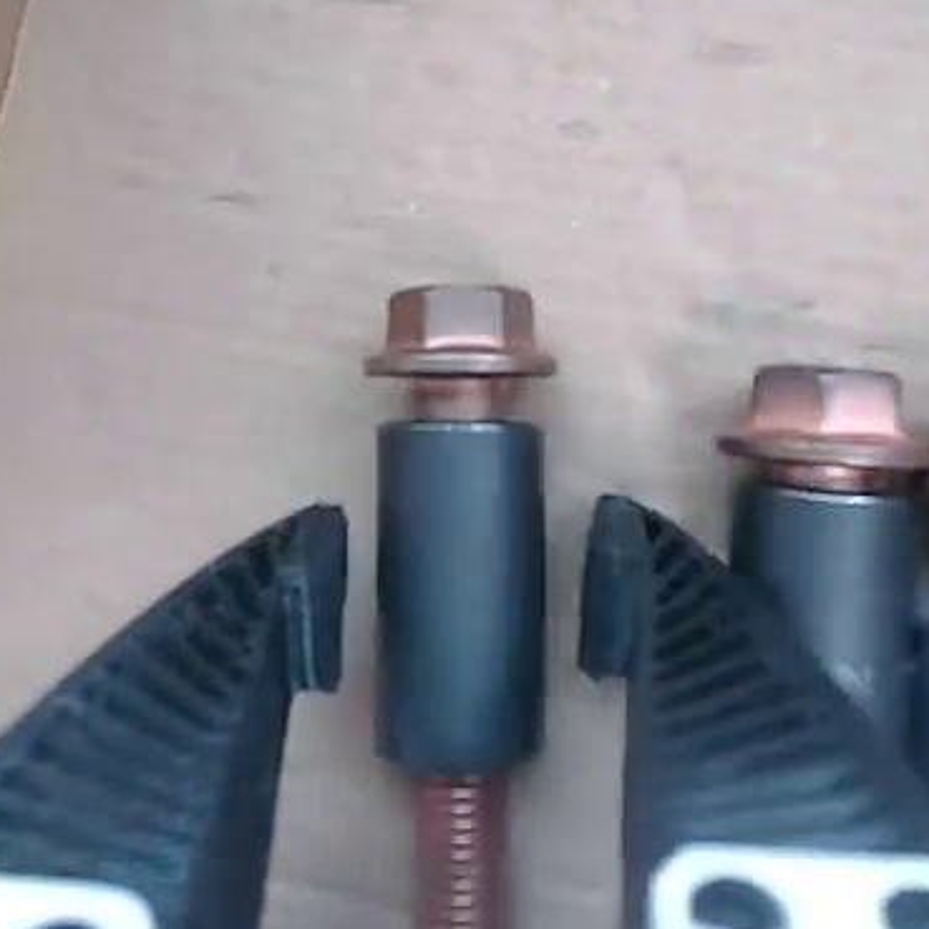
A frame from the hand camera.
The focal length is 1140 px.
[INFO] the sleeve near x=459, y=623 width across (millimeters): 19
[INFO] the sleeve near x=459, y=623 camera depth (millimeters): 125
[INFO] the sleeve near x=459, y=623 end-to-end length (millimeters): 38
